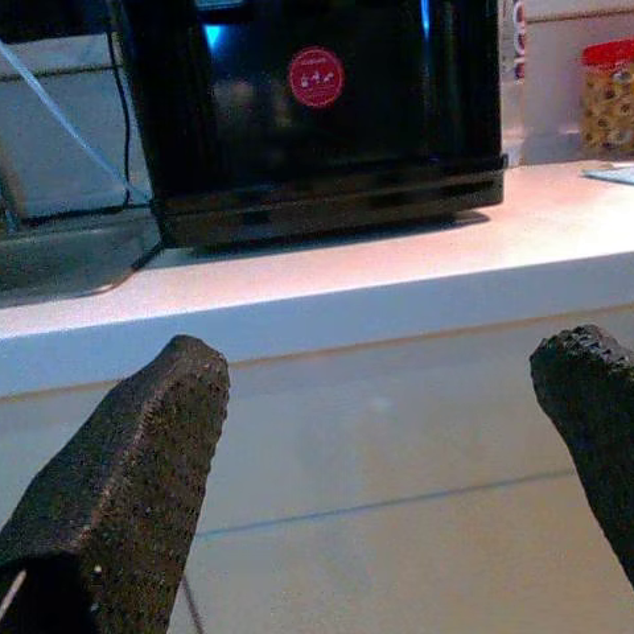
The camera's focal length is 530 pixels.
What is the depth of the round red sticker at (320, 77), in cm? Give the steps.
Actual size ≈ 4.6 cm
Edges: (287, 77), (344, 77)
Size in the image = 344 − 287 = 57 px
Distance from the camera = focal length × actual size / size in the image = 530 × 4.6 / 57 = 42.8 cm
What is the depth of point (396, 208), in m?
0.423
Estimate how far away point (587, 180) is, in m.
0.571
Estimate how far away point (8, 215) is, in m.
0.742
